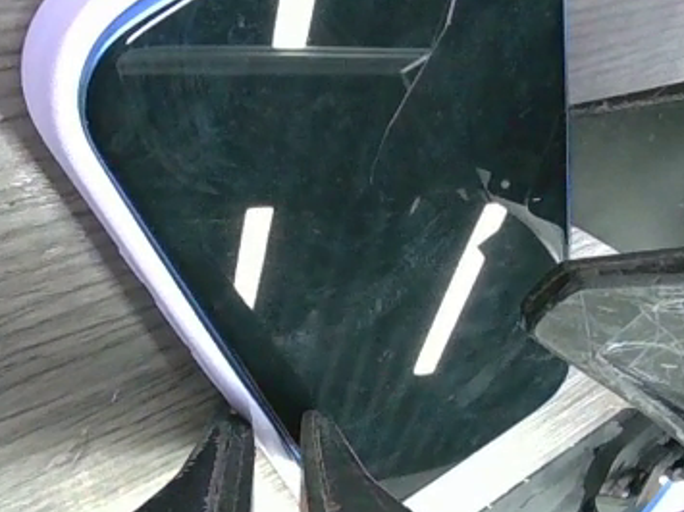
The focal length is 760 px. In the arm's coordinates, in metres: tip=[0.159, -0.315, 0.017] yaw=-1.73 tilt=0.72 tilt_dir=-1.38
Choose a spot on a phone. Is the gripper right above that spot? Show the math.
Phone: at (295, 89)
Where the gripper would land: (273, 425)
Error right in the picture ≈ 0.002 m
Error up in the picture ≈ 0.067 m
Picture right, in the arm's axes = (cos(yaw), sin(yaw)) = (cos(-1.73), sin(-1.73)) = (-0.159, -0.987)
Picture up, in the arm's axes = (-sin(yaw), cos(yaw)) = (0.987, -0.159)
Move = error right × picture right + error up × picture up = 0.002 × (-0.159, -0.987) + 0.067 × (0.987, -0.159) = (0.066, -0.013) m
Goal = tip + move = (0.159, -0.315) + (0.066, -0.013) = (0.225, -0.328) m
Distance to move = √(0.066² + (-0.013)²) = 0.067 m
Lined up (within 0.02 m)? 0.067 ≥ 0.02, so no
